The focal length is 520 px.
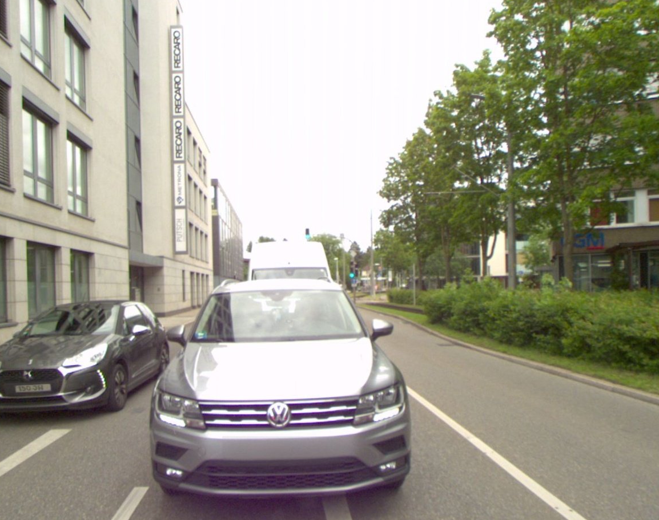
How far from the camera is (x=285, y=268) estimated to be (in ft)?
38.1

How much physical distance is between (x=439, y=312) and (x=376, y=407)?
15724 mm

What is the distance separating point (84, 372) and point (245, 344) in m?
2.20

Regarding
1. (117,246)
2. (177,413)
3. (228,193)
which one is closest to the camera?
(177,413)

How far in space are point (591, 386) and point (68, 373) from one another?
7.95 meters

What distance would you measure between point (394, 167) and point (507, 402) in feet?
120

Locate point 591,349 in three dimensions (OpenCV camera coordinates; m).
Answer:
(4.53, 1.59, 9.58)

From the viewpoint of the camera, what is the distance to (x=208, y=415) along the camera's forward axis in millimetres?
3095

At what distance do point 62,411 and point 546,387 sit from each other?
296 inches

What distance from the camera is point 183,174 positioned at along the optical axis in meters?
30.4

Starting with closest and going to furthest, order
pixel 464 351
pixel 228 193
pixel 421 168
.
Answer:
pixel 464 351 → pixel 421 168 → pixel 228 193

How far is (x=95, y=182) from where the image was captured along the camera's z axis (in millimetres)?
17040

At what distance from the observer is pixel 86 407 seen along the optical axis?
229 inches

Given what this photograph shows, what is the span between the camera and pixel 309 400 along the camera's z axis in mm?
3293

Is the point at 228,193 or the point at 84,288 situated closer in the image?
the point at 84,288

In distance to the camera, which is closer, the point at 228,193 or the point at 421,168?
the point at 421,168

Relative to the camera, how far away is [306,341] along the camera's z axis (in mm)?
5315

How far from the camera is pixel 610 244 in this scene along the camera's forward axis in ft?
97.0

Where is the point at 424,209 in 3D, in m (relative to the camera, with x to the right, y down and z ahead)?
(6.47, -3.49, 38.15)

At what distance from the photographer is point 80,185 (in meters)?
16.8

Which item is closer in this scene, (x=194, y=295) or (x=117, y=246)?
(x=117, y=246)

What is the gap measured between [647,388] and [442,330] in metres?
9.95

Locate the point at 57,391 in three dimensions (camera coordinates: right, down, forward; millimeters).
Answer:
(-3187, 1528, 5671)
